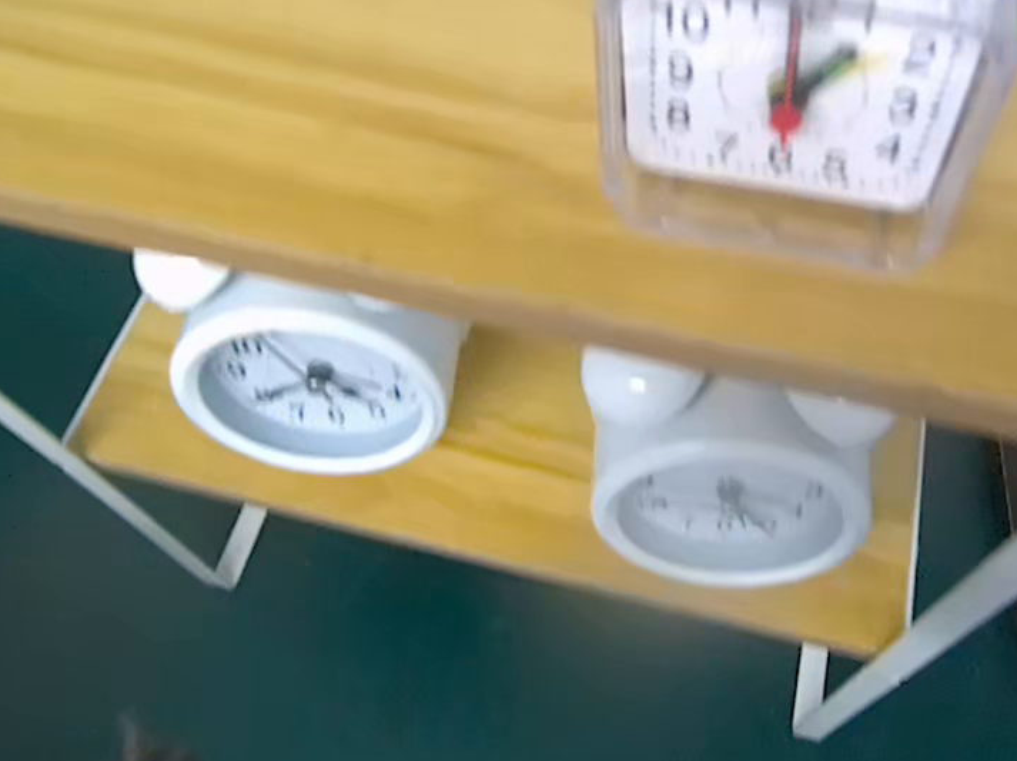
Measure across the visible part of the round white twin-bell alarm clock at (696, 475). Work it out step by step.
Actual span ≈ 7.8 cm
Opposite edges: (596, 454), (872, 514)
Apparent span = √((872 - 596)² + (514 - 454)²) = 282 px
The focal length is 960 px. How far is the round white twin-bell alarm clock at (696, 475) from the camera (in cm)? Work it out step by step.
Depth = focal length × actual span / apparent span = 960 × 7.8 / 282 = 26.6 cm
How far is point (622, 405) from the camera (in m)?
0.25
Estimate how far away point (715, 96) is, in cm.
15.5
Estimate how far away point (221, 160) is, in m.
0.18
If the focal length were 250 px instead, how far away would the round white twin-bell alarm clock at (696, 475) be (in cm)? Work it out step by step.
Depth = focal length × actual span / apparent span = 250 × 7.8 / 282 = 6.9 cm
